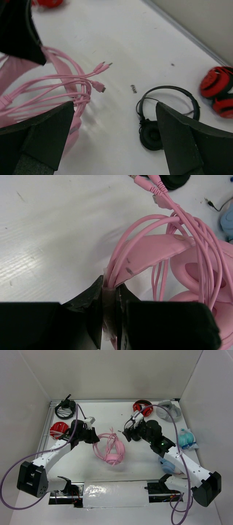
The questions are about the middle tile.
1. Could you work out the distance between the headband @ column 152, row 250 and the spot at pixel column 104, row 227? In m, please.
0.166 m or so.
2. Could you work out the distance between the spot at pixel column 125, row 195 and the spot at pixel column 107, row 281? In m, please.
0.229 m or so.
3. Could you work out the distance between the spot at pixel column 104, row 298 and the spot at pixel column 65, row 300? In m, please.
0.163 m or so.
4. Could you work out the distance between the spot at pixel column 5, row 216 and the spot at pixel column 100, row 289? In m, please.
0.200 m or so.
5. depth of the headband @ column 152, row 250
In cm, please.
12.9 cm or so.
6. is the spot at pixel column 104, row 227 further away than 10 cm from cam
yes
